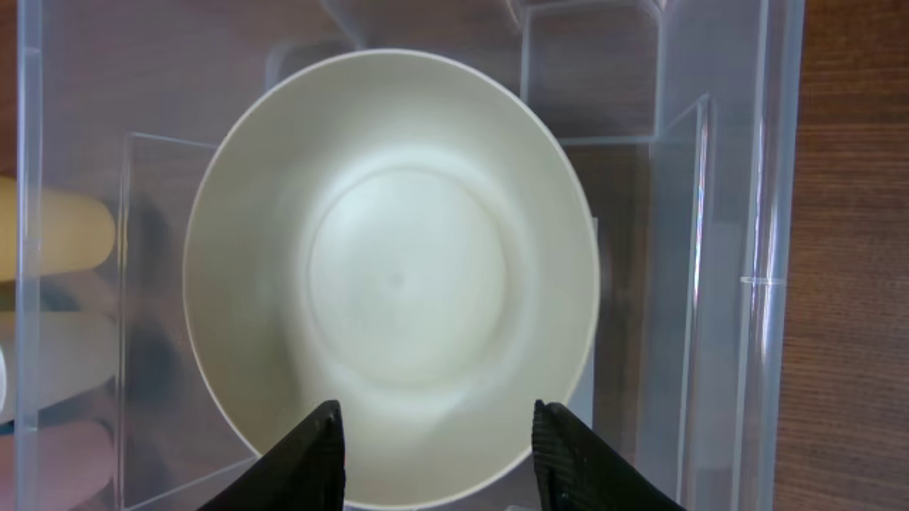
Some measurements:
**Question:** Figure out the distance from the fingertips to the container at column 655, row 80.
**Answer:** 21.0 cm

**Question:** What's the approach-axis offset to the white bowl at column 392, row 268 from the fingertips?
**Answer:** 15.2 cm

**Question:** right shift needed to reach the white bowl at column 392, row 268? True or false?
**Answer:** False

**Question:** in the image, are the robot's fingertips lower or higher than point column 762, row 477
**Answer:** Higher

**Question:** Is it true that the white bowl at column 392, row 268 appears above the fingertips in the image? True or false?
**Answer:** True

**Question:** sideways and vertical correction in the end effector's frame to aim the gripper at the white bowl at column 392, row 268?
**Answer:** 3.2 cm left, then 4.0 cm down

